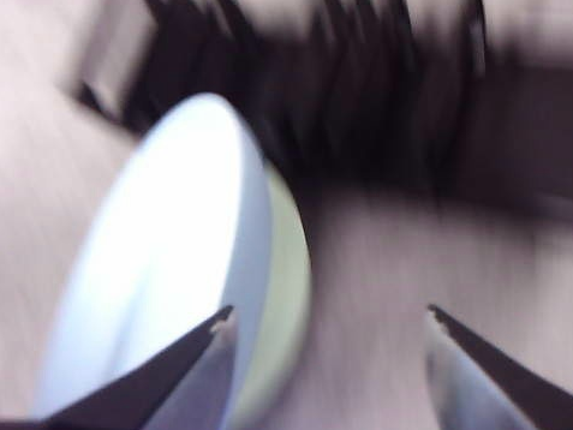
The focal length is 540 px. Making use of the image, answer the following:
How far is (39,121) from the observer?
1.963 feet

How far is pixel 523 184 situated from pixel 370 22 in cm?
13.3

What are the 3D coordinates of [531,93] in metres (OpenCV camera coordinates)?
(0.154, -0.077, 0.330)

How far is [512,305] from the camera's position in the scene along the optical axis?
30.3cm

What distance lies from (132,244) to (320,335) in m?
0.132

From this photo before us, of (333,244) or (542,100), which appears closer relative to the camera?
(542,100)

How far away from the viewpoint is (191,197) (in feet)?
0.978

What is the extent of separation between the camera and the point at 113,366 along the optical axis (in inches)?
11.71

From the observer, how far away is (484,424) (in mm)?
87

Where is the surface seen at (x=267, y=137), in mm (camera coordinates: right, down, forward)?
(-12, -48, 339)

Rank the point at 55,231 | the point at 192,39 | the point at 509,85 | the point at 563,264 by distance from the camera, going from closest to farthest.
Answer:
1. the point at 563,264
2. the point at 509,85
3. the point at 192,39
4. the point at 55,231

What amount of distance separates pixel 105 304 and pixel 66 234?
0.727 ft

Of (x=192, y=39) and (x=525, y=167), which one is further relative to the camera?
(x=192, y=39)

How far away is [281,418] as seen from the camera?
0.352m

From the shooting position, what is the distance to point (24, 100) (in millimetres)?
626

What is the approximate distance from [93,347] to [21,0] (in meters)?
0.560

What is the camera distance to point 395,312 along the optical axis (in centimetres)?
33.7

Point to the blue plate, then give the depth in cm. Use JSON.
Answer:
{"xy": [167, 290], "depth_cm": 28.7}
